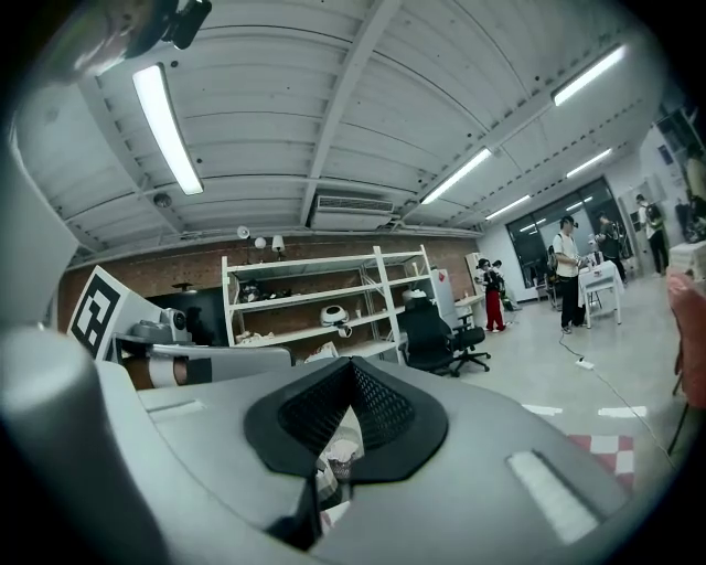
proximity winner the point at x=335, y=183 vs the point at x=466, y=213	The point at x=335, y=183
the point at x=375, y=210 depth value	2.5 metres
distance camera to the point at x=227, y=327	1.4 metres
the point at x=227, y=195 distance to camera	1.8 metres
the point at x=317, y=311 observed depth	2.5 metres
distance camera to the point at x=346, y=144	1.5 metres
